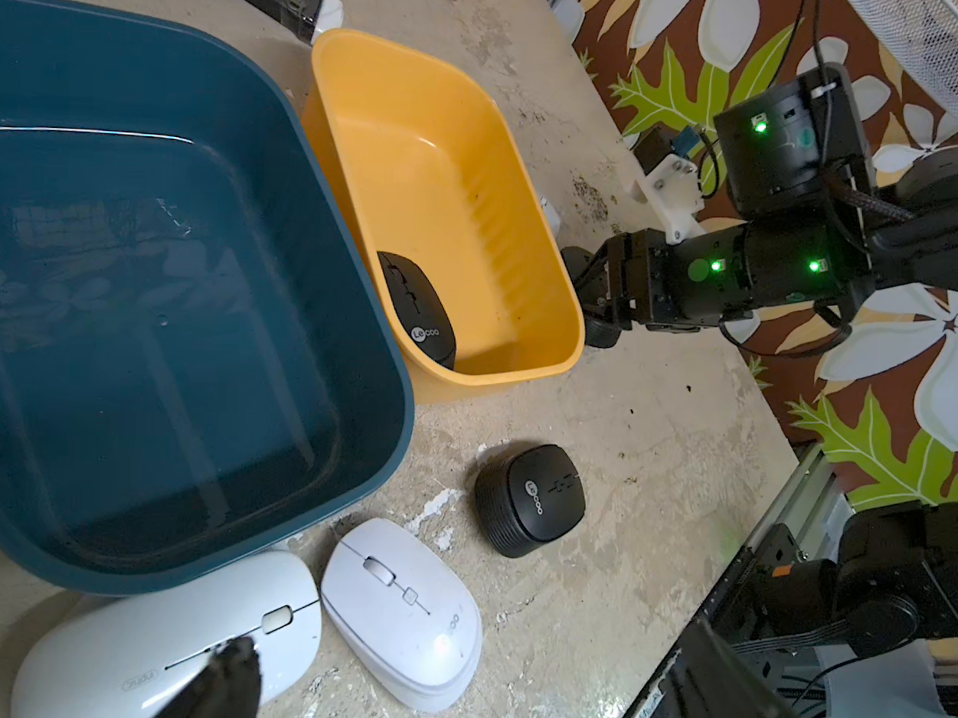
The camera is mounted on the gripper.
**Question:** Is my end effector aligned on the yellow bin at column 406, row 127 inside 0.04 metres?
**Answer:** no

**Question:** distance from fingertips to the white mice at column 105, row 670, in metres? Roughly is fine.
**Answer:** ~0.17 metres

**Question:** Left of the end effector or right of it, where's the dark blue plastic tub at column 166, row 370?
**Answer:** left

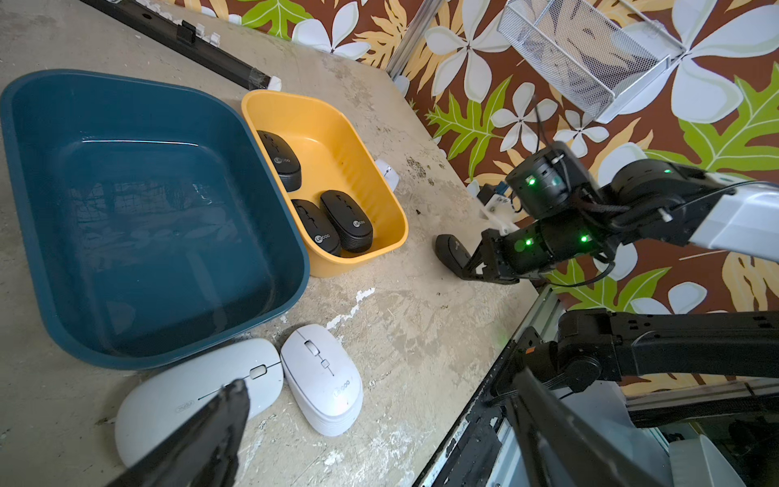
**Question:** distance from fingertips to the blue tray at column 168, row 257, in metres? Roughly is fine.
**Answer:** ~0.26 metres

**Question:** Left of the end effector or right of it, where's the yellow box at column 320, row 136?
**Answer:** left

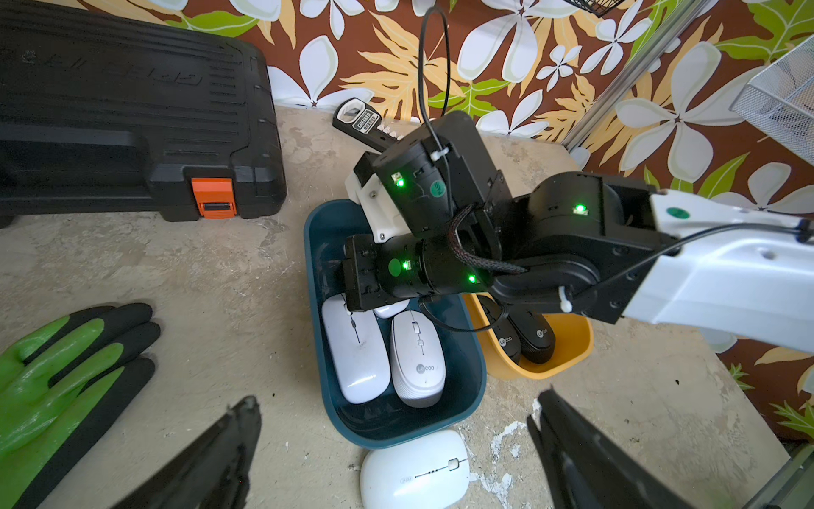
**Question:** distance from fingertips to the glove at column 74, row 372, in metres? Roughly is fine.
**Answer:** ~0.29 metres

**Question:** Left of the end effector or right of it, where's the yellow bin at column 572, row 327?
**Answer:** right

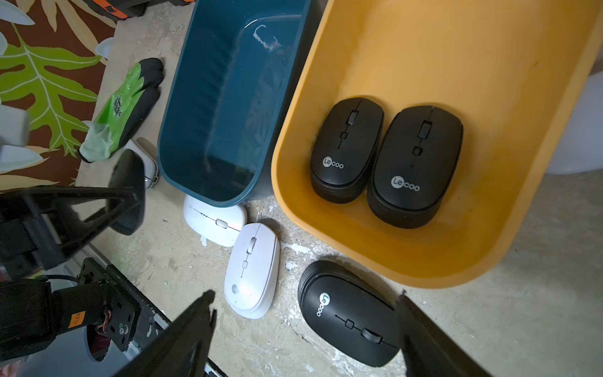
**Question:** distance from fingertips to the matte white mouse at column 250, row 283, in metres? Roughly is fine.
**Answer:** ~0.15 metres

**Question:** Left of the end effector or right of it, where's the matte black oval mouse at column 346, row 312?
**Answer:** right

